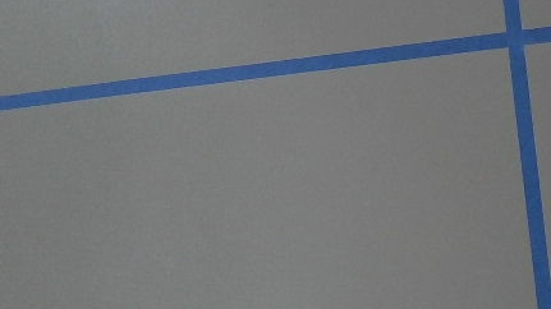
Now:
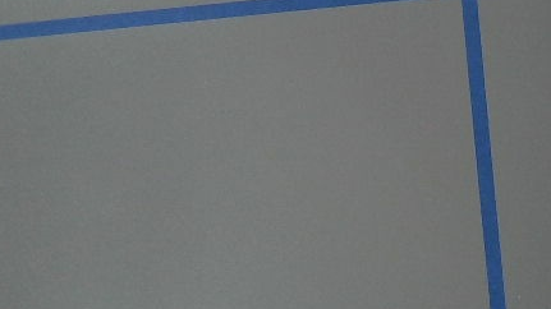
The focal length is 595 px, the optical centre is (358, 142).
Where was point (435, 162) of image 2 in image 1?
[484, 214]
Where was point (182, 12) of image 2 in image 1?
[236, 70]
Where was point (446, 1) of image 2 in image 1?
[493, 54]
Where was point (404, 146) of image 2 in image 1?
[453, 198]
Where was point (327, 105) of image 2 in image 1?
[377, 158]
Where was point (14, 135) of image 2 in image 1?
[83, 190]
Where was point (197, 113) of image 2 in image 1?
[252, 167]
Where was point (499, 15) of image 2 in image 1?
[547, 67]
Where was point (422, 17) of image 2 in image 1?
[469, 70]
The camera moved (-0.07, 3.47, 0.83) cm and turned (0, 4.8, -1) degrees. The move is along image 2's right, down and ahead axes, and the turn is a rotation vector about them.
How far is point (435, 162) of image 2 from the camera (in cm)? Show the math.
In image 1: (484, 214)
Lens distortion: small
Without the rotation = (484, 214) rotated by (0, -4.8, 1) degrees = (431, 215)
Parallax in y = 215 - 162 = 53 px
Pixels from centre = 215 - 142 = 73 px
Depth = (focal length * move down - pixels from centre * move ahead) / parallax = (595 * 3.47 - 73 * 0.83) / 53 = (2064.65 - 60.59) / 53 = 2004.06 / 53 = 37.8 cm
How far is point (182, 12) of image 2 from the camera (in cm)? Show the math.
In image 1: (236, 70)
Lens distortion: small
Without the rotation = (236, 70) rotated by (0, -4.8, 1) degrees = (184, 66)
Parallax in y = 66 - 12 = 54 px
Pixels from centre = 66 - 142 = -76 px
Depth = (focal length * move down - pixels from centre * move ahead) / parallax = (595 * 3.47 - (-76) * 0.83) / 54 = (2064.65 - (-63.08)) / 54 = 2127.73 / 54 = 39.4 cm
